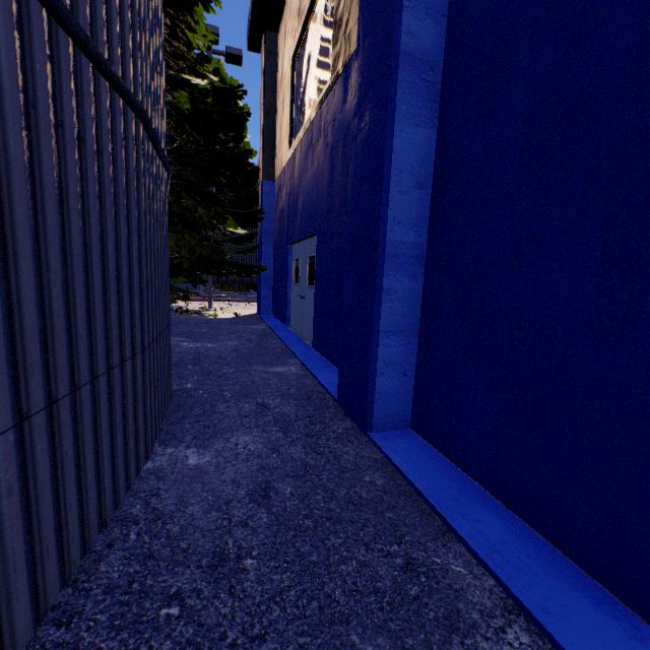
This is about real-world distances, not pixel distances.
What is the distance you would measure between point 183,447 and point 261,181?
11202mm

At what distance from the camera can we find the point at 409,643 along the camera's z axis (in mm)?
1476

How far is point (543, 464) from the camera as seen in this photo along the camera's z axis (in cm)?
206

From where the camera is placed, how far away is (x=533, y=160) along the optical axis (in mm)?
2131

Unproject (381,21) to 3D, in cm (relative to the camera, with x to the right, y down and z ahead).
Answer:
(54, -288, 309)

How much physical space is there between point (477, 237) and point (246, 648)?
2882 mm

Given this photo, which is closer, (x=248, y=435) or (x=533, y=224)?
(x=533, y=224)

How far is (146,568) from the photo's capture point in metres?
1.78

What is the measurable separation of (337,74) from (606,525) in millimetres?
6864

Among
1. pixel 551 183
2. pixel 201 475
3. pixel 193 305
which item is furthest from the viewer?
pixel 193 305

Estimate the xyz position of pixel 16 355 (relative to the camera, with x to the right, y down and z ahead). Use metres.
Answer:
(-1.24, 0.12, 1.31)

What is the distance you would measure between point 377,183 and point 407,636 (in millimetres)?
3277

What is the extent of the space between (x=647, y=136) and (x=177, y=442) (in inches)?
154

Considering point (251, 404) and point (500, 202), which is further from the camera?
point (251, 404)

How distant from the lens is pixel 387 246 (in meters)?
3.11

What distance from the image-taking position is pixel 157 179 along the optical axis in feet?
10.5

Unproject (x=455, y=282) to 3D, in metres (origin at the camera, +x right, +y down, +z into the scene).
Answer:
(1.14, -0.37, 2.84)

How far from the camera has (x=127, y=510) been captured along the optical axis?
2.20m

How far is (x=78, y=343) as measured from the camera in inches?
68.1

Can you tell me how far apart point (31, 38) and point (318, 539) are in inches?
113

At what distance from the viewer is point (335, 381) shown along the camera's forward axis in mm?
5012

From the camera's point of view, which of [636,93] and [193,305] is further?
[193,305]

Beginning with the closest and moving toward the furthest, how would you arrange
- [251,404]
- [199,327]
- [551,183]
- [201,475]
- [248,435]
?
[551,183]
[201,475]
[248,435]
[251,404]
[199,327]
